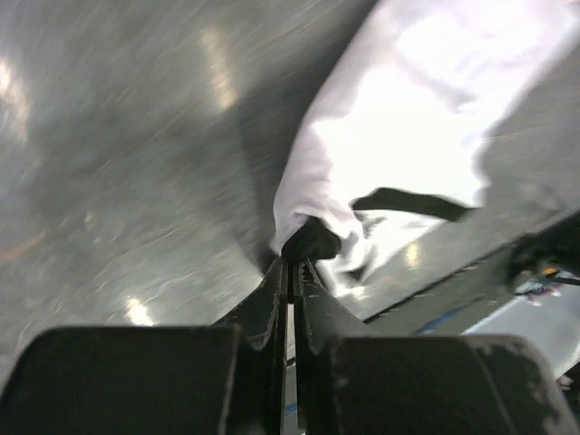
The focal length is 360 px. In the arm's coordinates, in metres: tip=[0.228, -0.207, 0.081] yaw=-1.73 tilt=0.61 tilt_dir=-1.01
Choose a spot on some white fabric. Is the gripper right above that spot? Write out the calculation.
White fabric: at (431, 72)
Going straight down, the gripper lands at: (235, 200)
Error right in the image ≈ 0.114 m
Error up in the image ≈ 0.066 m
Image right, in the arm's axes = (cos(yaw), sin(yaw)) = (cos(-1.73), sin(-1.73)) = (-0.159, -0.987)
Image up, in the arm's axes = (-sin(yaw), cos(yaw)) = (0.987, -0.159)
Move = error right × image right + error up × image up = 0.114 × (-0.159, -0.987) + 0.066 × (0.987, -0.159) = (0.047, -0.123) m
Target = tip + move = (0.228, -0.207) + (0.047, -0.123) = (0.275, -0.330) m
Length of the move = √(0.047² + (-0.123)²) = 0.132 m
Lined up (within 0.02 m)? 0.132 ≥ 0.02, so no
